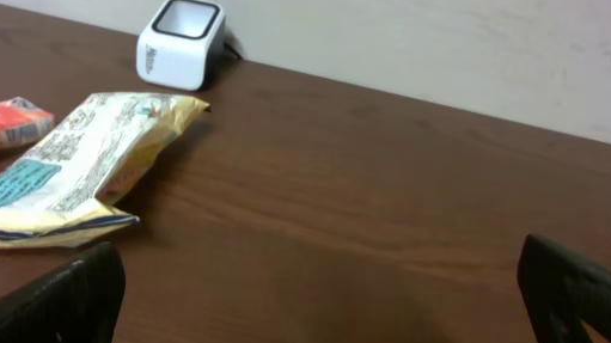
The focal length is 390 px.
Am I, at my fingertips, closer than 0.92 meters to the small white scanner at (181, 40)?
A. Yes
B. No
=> A.
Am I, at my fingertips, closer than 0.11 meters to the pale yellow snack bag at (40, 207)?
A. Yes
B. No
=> B.
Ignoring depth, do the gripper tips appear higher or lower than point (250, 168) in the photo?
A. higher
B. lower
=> B.
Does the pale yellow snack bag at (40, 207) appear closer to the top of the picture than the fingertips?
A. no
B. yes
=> B.
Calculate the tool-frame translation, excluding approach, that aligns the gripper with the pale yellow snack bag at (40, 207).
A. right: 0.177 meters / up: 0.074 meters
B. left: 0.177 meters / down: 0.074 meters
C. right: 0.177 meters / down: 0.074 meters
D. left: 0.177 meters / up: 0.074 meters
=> B.
